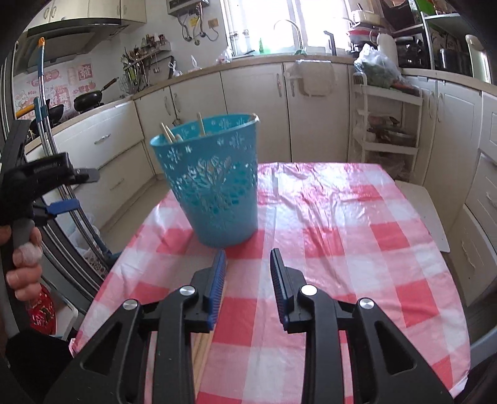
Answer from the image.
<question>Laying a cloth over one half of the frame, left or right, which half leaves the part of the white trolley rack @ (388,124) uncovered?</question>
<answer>left</answer>
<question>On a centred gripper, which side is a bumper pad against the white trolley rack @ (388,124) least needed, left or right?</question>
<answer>left</answer>
